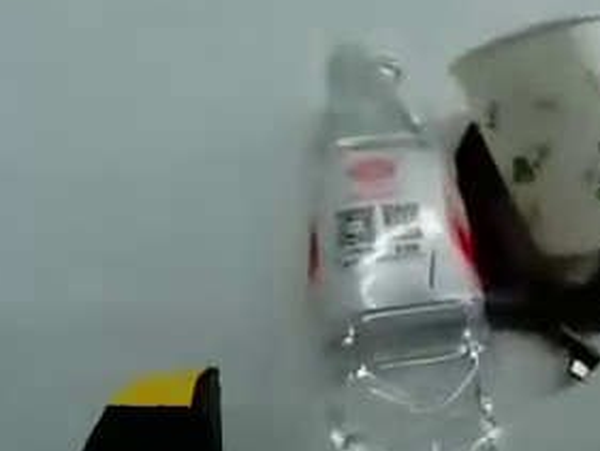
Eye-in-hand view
[INFO] the bottle seen at (393,272) camera depth: 0.128 meters.
[INFO] estimated depth of point (206,244): 0.190 meters.
[INFO] 3D distance between point (511,214) and point (201,88): 0.160 meters.
[INFO] range the bottle seen at (393,272) to point (504,387): 0.079 meters.
[INFO] depth at point (103,392): 0.171 meters.
[INFO] point (511,214) camera depth: 0.173 meters.
